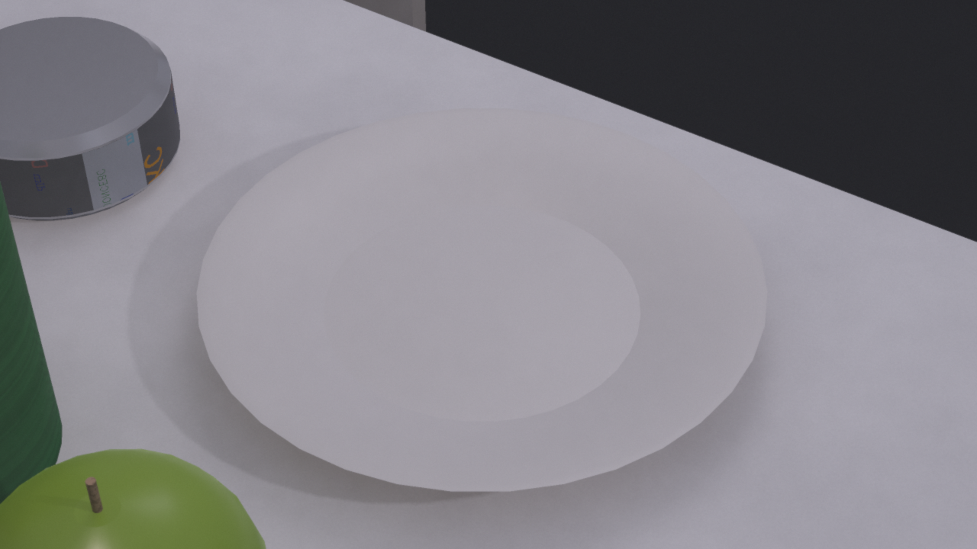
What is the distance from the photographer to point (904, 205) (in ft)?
5.407

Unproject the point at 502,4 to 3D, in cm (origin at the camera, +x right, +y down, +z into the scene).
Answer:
(1.6, -31.3, 192.1)

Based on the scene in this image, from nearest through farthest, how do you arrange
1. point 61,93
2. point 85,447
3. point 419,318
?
point 85,447 < point 419,318 < point 61,93

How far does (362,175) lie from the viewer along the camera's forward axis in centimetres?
58.4

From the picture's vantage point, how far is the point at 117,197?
1.915ft

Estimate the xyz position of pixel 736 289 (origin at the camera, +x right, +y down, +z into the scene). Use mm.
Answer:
(80, 5, 534)

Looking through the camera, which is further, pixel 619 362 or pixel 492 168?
pixel 492 168

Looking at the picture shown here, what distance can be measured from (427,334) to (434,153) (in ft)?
0.278

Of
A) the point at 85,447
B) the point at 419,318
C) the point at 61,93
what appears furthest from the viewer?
the point at 61,93

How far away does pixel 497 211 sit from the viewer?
582mm

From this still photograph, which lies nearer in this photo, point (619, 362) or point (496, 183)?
point (619, 362)

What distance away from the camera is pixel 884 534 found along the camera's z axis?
479mm

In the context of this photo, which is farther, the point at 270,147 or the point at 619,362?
the point at 270,147

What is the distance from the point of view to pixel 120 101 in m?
0.578

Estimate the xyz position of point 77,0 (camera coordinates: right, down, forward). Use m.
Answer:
(-0.171, -0.114, 0.691)

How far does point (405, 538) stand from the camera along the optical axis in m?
0.478

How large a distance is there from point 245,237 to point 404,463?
116 millimetres

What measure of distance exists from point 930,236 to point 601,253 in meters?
0.117

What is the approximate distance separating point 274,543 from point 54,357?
0.109 metres

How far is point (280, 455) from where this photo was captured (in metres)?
0.502

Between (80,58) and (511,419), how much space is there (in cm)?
21.7

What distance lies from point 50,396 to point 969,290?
0.300 m

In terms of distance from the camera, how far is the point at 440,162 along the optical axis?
591 millimetres
